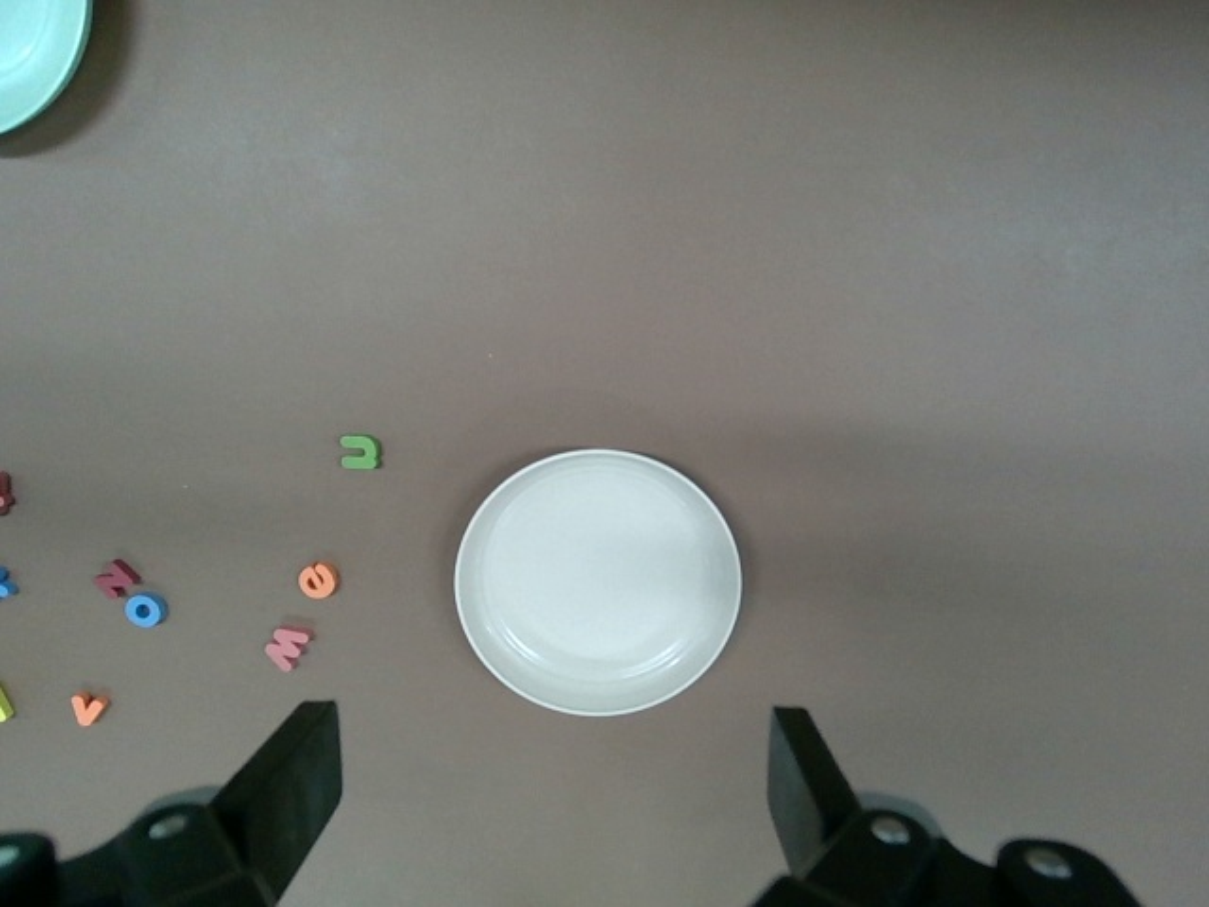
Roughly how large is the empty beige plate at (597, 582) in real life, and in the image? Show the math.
Real size ~ 20.1 cm
Edges: (454, 583), (743, 583)
Size in the image = 743 - 454 = 289 px
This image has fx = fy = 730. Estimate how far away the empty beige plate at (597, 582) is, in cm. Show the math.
Depth = focal length * real size / size in the image = 730 * 20.1 / 289 = 50.8 cm
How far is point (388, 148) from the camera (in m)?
0.464
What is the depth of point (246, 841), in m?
0.113
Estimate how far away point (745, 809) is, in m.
0.576
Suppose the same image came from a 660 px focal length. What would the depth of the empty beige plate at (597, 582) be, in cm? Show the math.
Depth = focal length * real size / size in the image = 660 * 20.1 / 289 = 45.9 cm
